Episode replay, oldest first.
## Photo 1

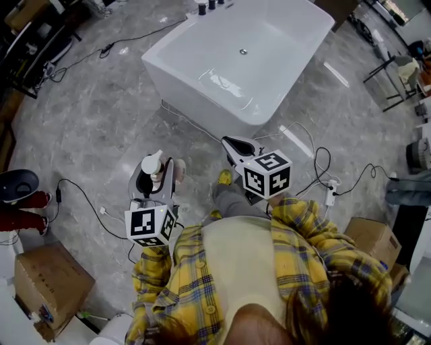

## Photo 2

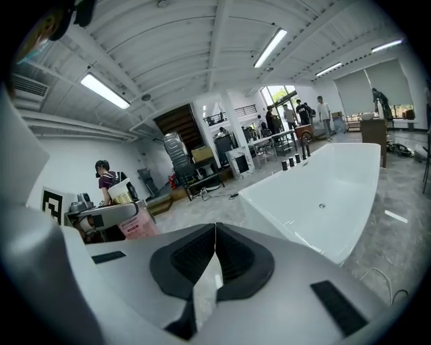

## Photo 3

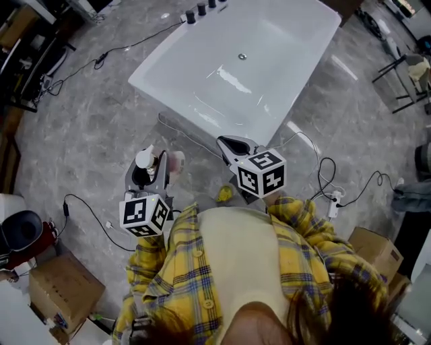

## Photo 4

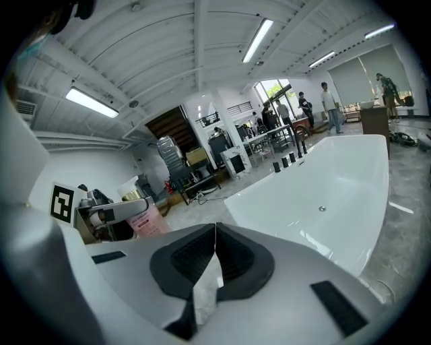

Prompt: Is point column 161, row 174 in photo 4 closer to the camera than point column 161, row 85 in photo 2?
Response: nope

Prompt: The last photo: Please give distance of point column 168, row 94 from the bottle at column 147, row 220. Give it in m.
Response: 3.26 meters

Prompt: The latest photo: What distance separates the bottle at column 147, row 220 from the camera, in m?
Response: 0.16 meters

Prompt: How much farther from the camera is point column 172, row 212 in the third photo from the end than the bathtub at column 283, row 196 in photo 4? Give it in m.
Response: 1.57 meters

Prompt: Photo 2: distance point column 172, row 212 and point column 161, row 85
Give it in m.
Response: 2.85 meters

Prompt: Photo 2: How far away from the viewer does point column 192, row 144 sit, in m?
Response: 4.04 meters

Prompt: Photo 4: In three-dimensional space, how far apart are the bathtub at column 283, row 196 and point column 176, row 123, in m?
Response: 3.70 meters

